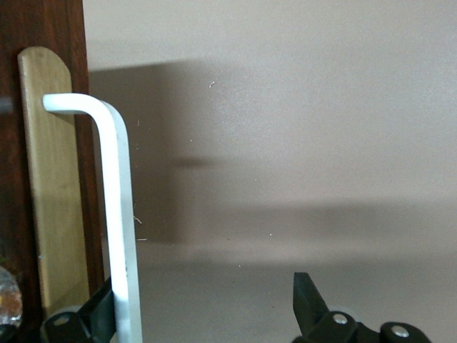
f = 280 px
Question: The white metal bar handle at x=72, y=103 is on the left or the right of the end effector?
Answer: left

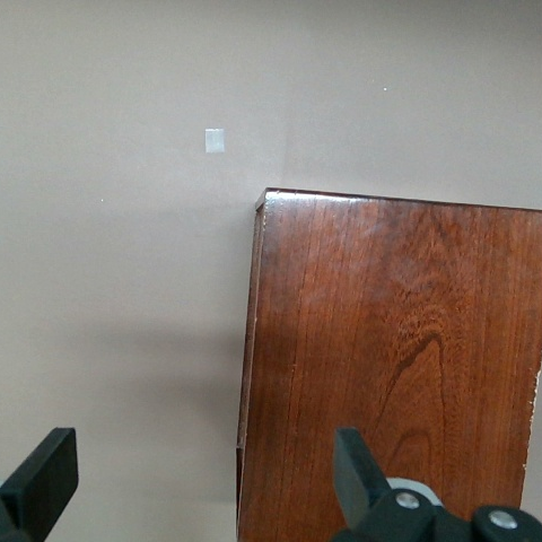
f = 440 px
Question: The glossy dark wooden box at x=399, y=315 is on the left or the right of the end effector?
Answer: right

